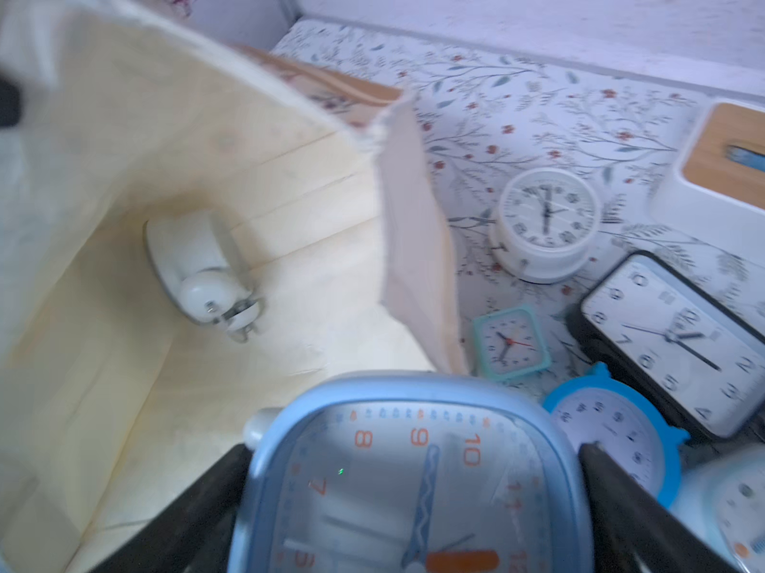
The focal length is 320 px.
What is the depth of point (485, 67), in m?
0.515
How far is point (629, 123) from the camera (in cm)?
42.6
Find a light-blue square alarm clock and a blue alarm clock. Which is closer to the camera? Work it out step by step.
Light-blue square alarm clock: pixel (513, 354), depth ≈ 31.1 cm
Blue alarm clock: pixel (599, 411), depth ≈ 27.4 cm
Compare the depths: 27.4 < 31.1
Closer: blue alarm clock
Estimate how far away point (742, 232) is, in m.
0.313
